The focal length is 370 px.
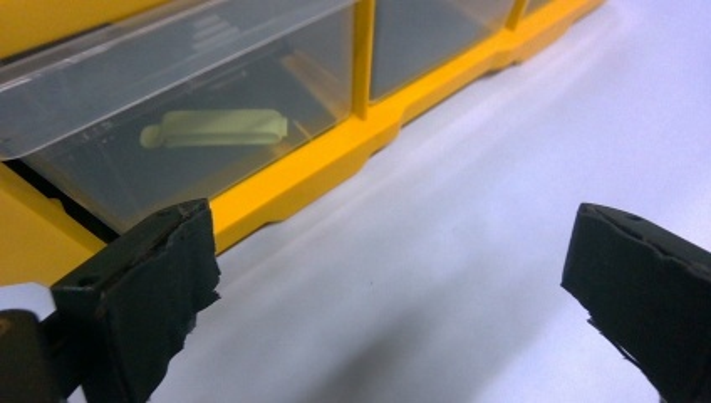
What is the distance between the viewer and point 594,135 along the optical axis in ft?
0.690

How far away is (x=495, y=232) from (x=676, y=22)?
24.6 centimetres

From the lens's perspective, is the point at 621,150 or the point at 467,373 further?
the point at 621,150

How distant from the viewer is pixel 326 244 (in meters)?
0.170

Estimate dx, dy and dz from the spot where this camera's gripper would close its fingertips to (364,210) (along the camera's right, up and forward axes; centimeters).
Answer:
(-0.5, 0.3, 6.7)

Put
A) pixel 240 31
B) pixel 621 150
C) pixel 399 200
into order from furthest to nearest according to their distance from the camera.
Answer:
pixel 621 150
pixel 399 200
pixel 240 31

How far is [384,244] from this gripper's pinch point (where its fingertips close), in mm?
59

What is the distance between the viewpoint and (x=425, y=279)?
0.163 metres

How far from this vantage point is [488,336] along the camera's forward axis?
0.494 feet

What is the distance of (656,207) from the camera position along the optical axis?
185 millimetres

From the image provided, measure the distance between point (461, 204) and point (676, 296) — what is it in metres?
0.121

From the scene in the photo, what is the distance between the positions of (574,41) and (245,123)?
248mm

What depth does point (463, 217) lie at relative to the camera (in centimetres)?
18.0

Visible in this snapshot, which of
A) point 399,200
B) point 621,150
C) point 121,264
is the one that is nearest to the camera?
point 121,264

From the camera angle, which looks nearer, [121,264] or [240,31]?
[121,264]

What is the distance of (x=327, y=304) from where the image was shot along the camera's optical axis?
0.511 feet

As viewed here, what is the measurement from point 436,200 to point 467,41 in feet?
0.304

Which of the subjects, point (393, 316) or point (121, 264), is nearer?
point (121, 264)

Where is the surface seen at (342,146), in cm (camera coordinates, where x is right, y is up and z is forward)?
(-0.6, 2.6, 17.0)

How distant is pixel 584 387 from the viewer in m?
0.141

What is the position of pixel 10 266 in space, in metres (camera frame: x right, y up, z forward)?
(-0.092, -0.017, 0.096)

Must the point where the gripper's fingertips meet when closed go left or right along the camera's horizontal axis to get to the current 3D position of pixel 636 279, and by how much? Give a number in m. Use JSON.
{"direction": "right", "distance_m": 0.046}

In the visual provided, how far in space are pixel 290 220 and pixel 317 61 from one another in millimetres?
76

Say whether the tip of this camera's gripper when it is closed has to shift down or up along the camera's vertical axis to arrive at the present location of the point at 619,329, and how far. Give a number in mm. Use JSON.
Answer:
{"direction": "down", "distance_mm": 20}

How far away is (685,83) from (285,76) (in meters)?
0.264

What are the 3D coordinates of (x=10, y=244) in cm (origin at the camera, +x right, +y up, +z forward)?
(-8.7, -1.1, 9.2)

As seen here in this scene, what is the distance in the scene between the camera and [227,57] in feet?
0.323
